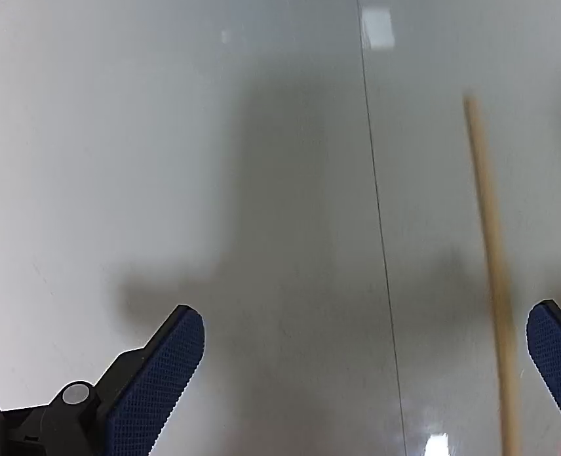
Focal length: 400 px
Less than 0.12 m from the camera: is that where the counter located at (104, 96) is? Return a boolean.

False

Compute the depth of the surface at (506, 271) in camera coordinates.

0.137 m.

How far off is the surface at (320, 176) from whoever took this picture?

0.154 m.

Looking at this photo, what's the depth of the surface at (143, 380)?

0.083 m.

